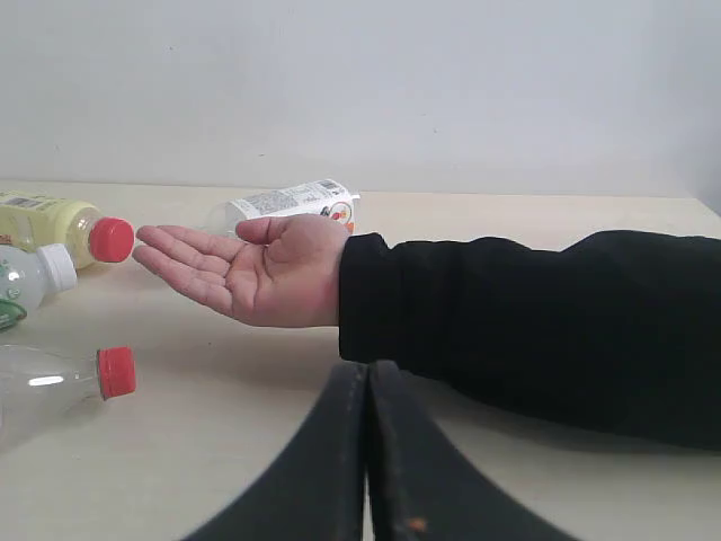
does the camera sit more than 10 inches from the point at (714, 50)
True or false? True.
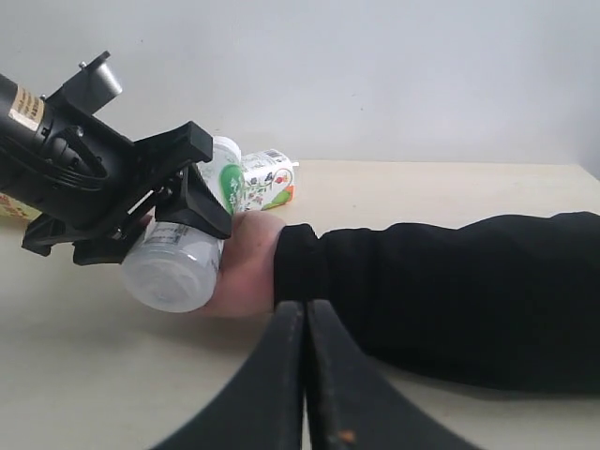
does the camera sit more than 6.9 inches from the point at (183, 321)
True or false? True.
